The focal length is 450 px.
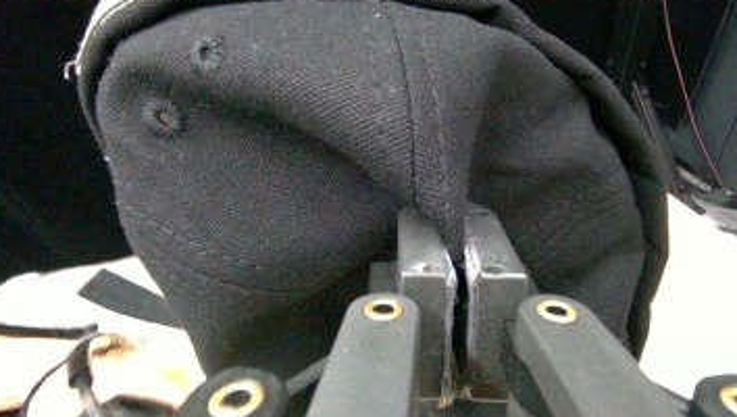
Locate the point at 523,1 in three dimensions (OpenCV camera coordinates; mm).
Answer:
(399, -533, 1128)

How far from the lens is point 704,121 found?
120.7cm

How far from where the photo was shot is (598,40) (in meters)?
1.258

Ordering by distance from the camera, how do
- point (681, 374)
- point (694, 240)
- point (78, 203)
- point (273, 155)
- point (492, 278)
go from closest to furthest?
point (492, 278) < point (273, 155) < point (681, 374) < point (694, 240) < point (78, 203)

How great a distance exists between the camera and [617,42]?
4.081 ft

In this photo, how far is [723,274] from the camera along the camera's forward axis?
0.429 meters

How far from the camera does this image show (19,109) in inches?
39.28

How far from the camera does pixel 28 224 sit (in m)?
1.186

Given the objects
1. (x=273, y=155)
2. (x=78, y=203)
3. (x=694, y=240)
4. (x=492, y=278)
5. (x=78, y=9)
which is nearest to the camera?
(x=492, y=278)

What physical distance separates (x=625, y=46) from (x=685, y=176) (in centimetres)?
45.3

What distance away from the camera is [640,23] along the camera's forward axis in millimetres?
1170

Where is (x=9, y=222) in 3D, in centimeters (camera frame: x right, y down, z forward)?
(-88.3, 3.3, 116.8)

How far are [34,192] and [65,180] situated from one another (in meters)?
0.080

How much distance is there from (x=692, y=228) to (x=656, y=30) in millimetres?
992

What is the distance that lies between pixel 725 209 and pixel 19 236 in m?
1.959

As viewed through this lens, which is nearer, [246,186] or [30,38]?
[246,186]

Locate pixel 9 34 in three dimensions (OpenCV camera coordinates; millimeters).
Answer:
(-690, -336, 908)

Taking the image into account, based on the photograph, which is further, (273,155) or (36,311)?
(36,311)

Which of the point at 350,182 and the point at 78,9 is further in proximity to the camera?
the point at 78,9

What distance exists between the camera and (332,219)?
0.348 feet

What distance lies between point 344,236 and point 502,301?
42 millimetres

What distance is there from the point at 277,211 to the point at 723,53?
4.636 ft

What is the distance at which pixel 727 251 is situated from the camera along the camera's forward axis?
44.8cm
